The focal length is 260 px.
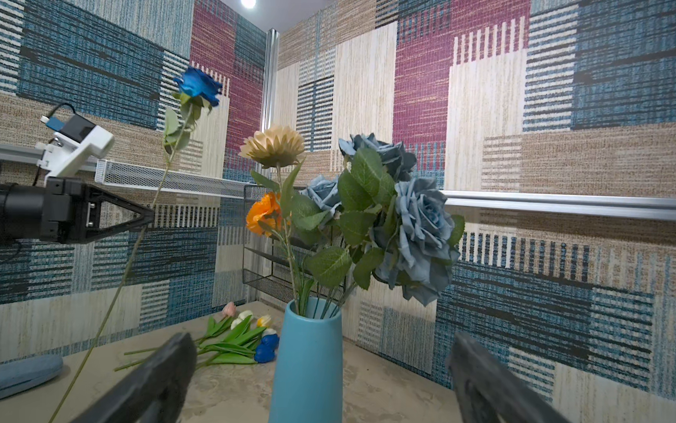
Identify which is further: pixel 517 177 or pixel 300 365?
pixel 517 177

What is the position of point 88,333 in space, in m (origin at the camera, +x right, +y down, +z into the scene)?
(-0.611, 0.278, 0.618)

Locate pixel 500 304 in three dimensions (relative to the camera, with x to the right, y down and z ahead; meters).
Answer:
(0.331, 0.177, 0.573)

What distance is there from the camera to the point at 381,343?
714 mm

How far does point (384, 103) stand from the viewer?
708 mm

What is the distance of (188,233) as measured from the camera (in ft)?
2.616

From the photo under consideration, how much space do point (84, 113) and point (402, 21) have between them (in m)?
0.801

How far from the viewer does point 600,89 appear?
47.9 cm

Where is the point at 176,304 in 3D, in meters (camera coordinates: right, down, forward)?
(-0.491, 0.262, 0.781)

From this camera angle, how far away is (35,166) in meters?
0.519

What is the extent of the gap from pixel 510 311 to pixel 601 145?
1.060ft

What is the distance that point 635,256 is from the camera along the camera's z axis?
467 mm

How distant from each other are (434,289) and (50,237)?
41.2 centimetres

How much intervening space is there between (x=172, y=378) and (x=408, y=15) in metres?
0.808

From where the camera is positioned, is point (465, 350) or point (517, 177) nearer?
point (465, 350)

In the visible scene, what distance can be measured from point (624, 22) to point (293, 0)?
781 mm

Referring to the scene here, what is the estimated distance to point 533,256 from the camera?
1.782 feet

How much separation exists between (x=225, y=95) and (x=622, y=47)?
0.947 m

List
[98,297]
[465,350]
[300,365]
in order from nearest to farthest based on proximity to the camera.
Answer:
[465,350] < [300,365] < [98,297]

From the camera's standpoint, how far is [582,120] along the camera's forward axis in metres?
0.494

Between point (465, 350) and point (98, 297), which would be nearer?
point (465, 350)

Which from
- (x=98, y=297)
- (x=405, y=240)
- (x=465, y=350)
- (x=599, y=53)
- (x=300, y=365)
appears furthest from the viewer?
(x=98, y=297)

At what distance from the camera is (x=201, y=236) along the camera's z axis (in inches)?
32.68
